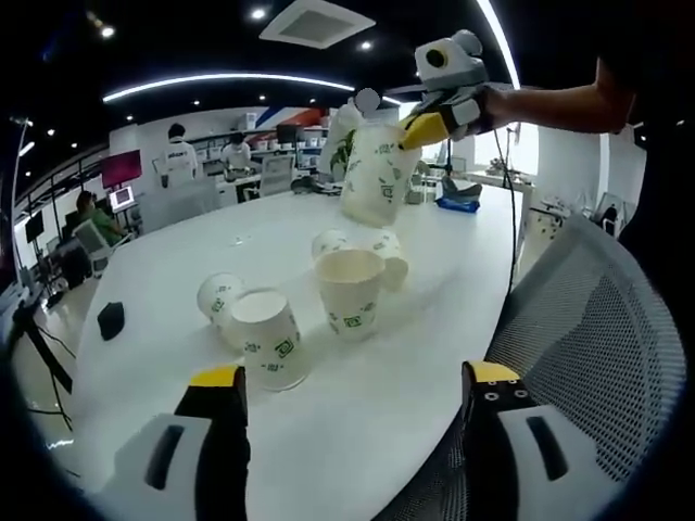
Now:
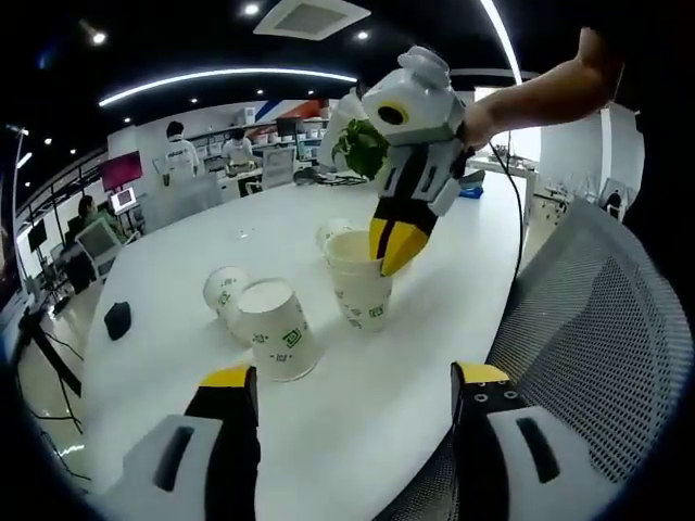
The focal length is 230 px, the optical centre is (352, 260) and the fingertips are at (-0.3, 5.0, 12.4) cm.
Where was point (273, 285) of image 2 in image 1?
[268, 295]
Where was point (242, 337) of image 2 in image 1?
[235, 344]
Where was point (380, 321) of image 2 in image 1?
[372, 332]
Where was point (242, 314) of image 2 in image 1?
[236, 322]
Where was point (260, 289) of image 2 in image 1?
[254, 298]
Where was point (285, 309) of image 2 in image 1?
[278, 320]
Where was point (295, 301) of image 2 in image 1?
[289, 311]
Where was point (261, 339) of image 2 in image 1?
[253, 348]
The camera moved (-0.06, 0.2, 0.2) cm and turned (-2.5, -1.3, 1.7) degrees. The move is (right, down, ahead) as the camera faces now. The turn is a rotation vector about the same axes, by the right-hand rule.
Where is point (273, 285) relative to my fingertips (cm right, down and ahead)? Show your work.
Match in image 1: (268, 295)
Lens distortion: small
Without the rotation = (268, 295) rotated by (2.5, 1.3, -1.7) degrees = (275, 287)
Disparity in x = 275 - 273 = 2 px, too small to triangulate
Depth by eye ≈ 20.2 cm
Right of the camera ≈ -7.2 cm
Down from the camera ≈ 2.3 cm
Offset = (right, down, depth) - fingertips = (-7.2, 2.3, 20.2) - (-0.3, 5.0, 12.4) = (-6.9, -2.7, 7.8) cm
Would closing now pinch that exact spot? no
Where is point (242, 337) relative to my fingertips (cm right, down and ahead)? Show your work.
Match in image 1: (235, 344)
Lens distortion: too large to triangulate
Depth by eye ≈ 23.2 cm
Right of the camera ≈ -12.6 cm
Down from the camera ≈ 8.8 cm
Offset = (right, down, depth) - fingertips = (-12.6, 8.8, 23.2) - (-0.3, 5.0, 12.4) = (-12.3, 3.8, 10.8) cm
Would closing now pinch that exact spot? no
